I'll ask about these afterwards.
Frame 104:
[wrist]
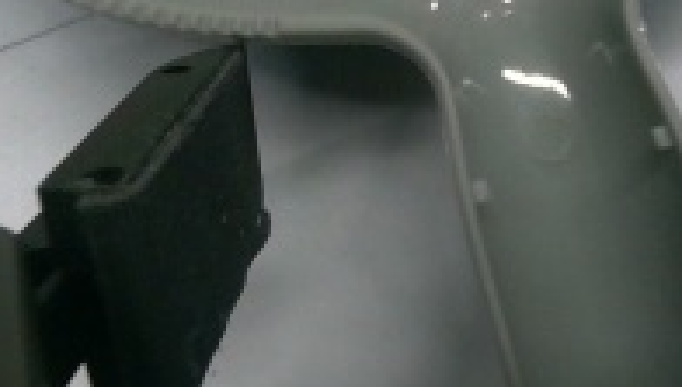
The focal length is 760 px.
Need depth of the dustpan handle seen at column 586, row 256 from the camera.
3.7 inches.

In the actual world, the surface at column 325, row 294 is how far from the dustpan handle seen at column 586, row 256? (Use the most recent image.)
1.7 inches.

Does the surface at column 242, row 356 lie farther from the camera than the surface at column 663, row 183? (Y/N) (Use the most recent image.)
Y.

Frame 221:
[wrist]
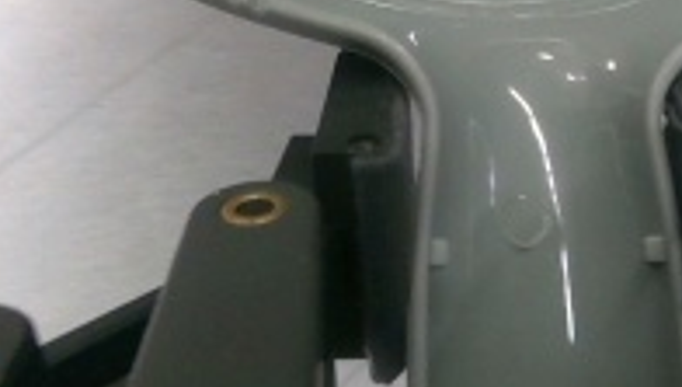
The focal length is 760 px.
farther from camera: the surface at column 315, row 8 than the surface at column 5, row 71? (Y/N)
N.

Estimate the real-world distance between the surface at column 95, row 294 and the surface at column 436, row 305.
4.2 inches.

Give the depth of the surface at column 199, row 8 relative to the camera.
7.8 inches.

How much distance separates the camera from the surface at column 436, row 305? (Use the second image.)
3.4 inches.

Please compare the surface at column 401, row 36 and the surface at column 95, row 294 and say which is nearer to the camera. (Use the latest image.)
The surface at column 401, row 36.

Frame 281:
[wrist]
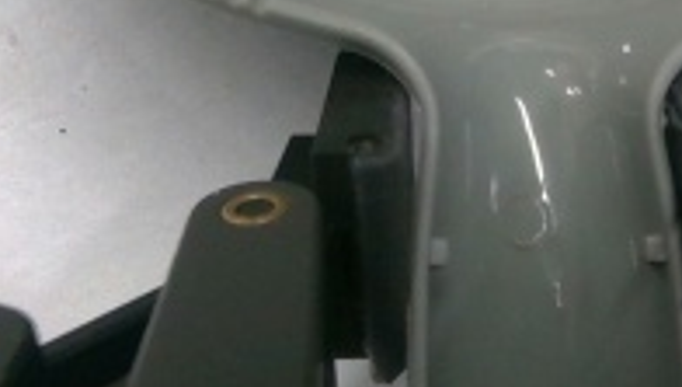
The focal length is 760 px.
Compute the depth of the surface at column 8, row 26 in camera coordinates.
5.0 inches.

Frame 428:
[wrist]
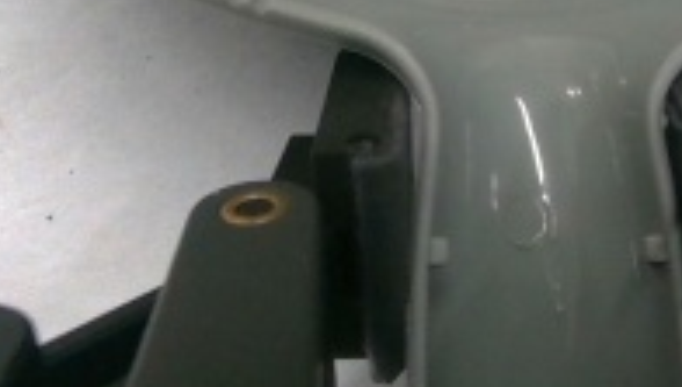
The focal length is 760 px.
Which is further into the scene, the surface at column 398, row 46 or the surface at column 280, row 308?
The surface at column 398, row 46.

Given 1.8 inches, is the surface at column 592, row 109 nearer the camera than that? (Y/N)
N.

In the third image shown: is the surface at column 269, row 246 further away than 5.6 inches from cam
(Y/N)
N.

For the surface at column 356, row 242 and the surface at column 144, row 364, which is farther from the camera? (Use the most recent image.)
The surface at column 356, row 242.

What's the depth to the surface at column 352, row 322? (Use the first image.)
4.6 inches.

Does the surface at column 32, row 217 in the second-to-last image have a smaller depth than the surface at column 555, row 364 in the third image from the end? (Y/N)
N.

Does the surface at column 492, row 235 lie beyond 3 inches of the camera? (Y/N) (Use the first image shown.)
Y.

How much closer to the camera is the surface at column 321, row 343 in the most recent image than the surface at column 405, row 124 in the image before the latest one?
0.8 inches.

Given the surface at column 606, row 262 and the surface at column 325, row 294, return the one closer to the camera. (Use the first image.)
The surface at column 606, row 262.

